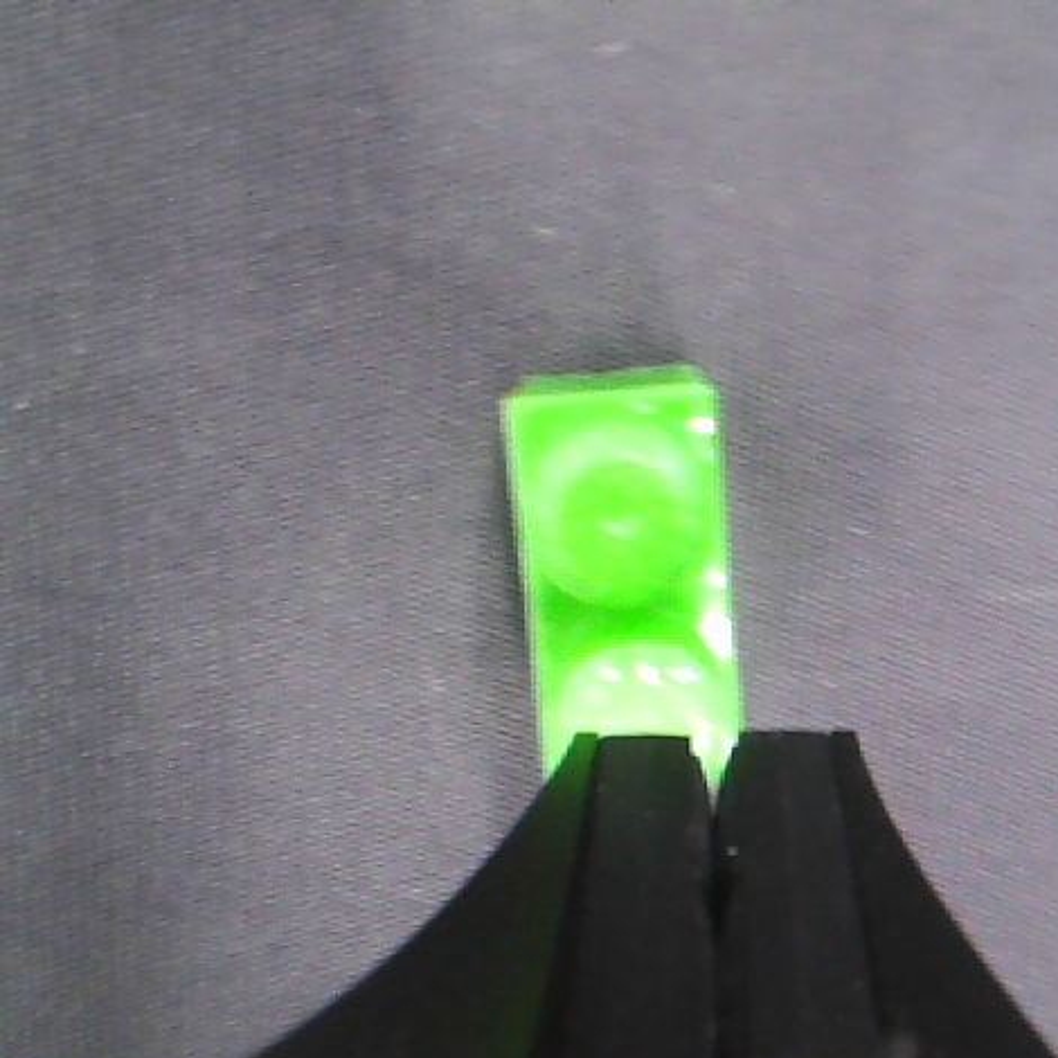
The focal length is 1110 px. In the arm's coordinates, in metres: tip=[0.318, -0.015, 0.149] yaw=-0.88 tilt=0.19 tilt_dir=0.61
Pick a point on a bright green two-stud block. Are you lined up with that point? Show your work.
Bright green two-stud block: pixel (620, 543)
Going straight down, the gripper lands at: (675, 569)
Offset right in the image ≈ -0.009 m
Offset up in the image ≈ 0.015 m
Image right, in the arm's axes = (cos(yaw), sin(yaw)) = (cos(-0.88), sin(-0.88)) = (0.637, -0.771)
Image up, in the arm's axes = (-sin(yaw), cos(yaw)) = (0.771, 0.637)
Move = offset right × image right + offset up × image up = -0.009 × (0.637, -0.771) + 0.015 × (0.771, 0.637) = (0.006, 0.016) m
New position = tip + move = (0.318, -0.015) + (0.006, 0.016) = (0.324, 0.001) m
Length of the move = √(0.006² + 0.016²) = 0.017 m
Lined up (within 0.02 m)? 0.017 < 0.02, so yes
